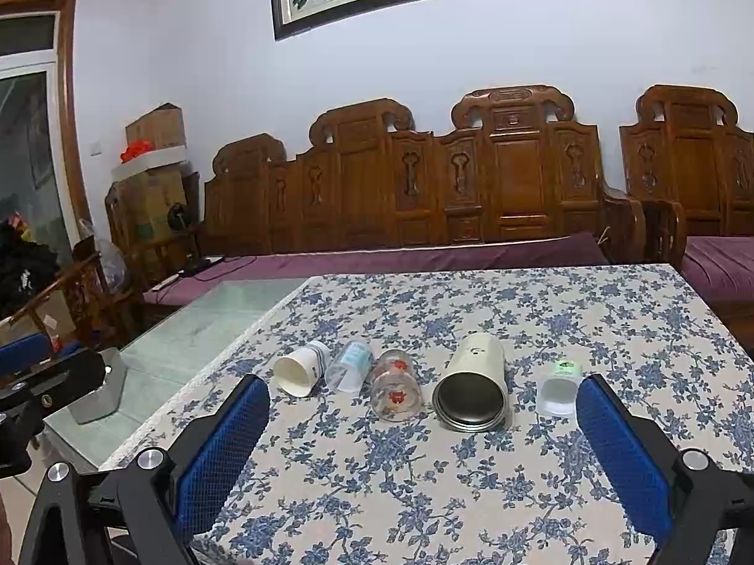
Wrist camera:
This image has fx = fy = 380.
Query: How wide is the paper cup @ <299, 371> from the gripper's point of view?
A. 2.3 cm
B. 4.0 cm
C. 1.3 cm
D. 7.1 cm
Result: D.
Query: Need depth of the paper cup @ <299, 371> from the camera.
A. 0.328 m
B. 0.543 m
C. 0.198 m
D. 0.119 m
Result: B.
